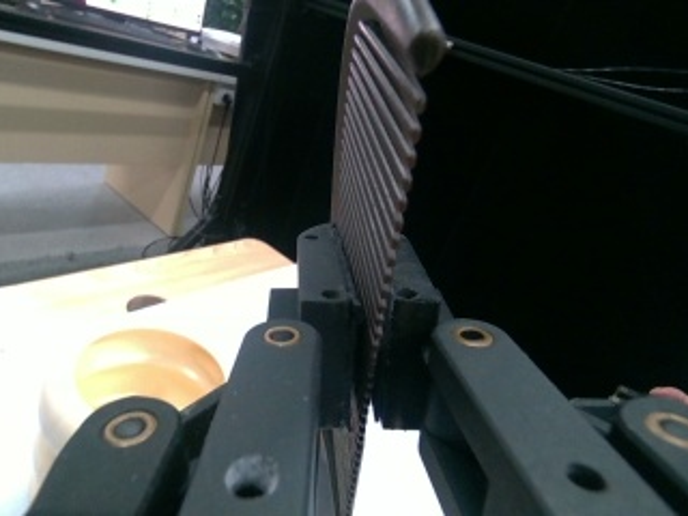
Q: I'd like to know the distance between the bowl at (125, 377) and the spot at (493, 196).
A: roughly 106.4 cm
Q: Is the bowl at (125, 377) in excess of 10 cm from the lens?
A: yes
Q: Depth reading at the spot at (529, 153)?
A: roughly 112.1 cm
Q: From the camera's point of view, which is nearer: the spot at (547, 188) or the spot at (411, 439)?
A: the spot at (411, 439)
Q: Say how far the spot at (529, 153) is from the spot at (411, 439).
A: roughly 89.0 cm
